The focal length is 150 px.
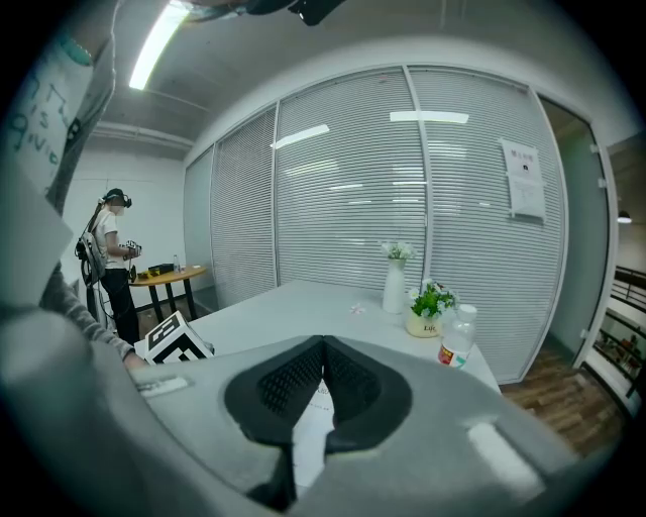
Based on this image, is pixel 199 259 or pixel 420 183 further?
pixel 199 259

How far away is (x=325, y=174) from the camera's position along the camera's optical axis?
38.98 inches

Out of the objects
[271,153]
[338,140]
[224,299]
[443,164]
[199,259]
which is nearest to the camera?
[443,164]

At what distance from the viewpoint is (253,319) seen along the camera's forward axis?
22.30 inches

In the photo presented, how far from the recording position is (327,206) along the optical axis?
101.9 cm

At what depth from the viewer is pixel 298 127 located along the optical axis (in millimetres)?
1018

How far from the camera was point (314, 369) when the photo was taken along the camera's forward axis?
0.086m

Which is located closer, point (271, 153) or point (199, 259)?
point (271, 153)

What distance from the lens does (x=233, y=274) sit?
5.047 feet

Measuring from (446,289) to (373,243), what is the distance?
1.821 ft

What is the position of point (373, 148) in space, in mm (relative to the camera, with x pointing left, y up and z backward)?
(-319, 709, -834)

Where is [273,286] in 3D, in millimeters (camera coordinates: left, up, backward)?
(459, -246, -1312)

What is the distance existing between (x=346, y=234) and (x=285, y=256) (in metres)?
0.542

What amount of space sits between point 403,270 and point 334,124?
43.47 inches

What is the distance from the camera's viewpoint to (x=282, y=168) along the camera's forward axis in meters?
1.125

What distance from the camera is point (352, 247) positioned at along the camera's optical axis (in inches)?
38.85

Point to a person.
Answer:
(109, 253)

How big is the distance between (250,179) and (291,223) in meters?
0.666
